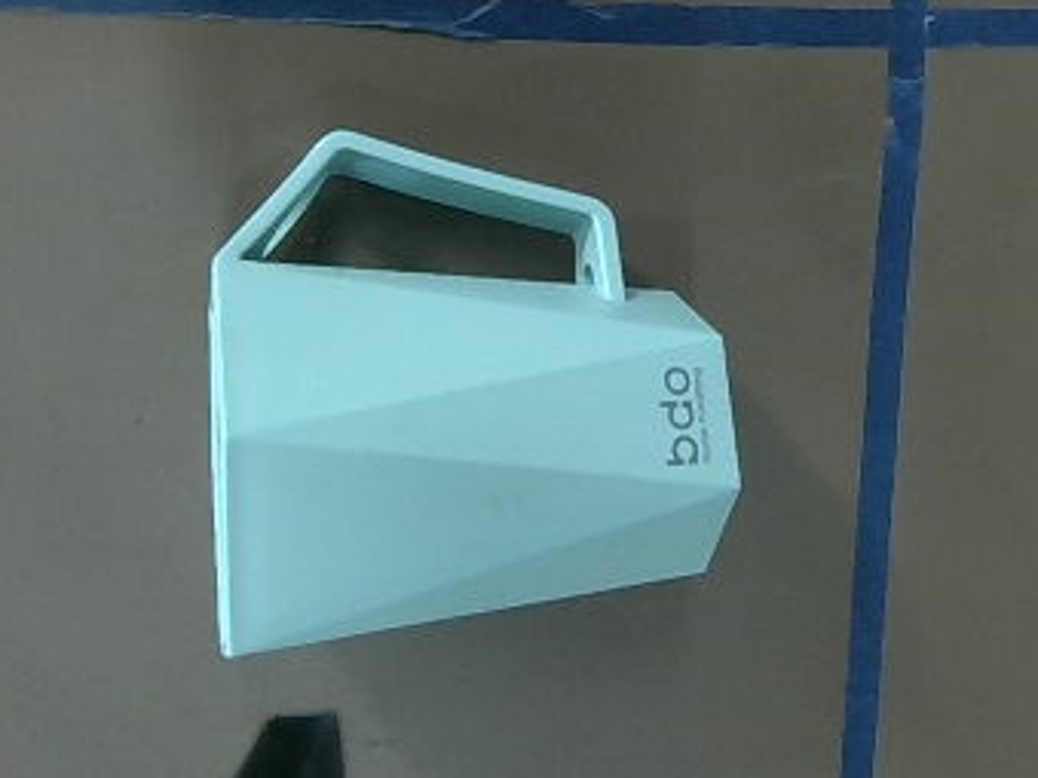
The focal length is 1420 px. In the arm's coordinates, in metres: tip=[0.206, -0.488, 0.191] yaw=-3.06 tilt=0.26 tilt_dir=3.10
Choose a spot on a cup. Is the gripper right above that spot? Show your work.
Cup: pixel (454, 451)
Going straight down, the gripper lands at: (555, 428)
Error right in the image ≈ -0.021 m
Error up in the image ≈ -0.001 m
Image right, in the arm's axes = (cos(yaw), sin(yaw)) = (cos(-3.06), sin(-3.06)) = (-0.997, -0.082)
Image up, in the arm's axes = (-sin(yaw), cos(yaw)) = (0.082, -0.997)
Move = error right · image right + error up · image up = -0.021 · (-0.997, -0.082) + (-0.001) · (0.082, -0.997) = (0.021, 0.003) m
Target = tip + move = (0.206, -0.488) + (0.021, 0.003) = (0.227, -0.485) m
Distance to move = √(0.021² + 0.003²) = 0.021 m
Lined up (within 0.02 m)? 0.021 ≥ 0.02, so no
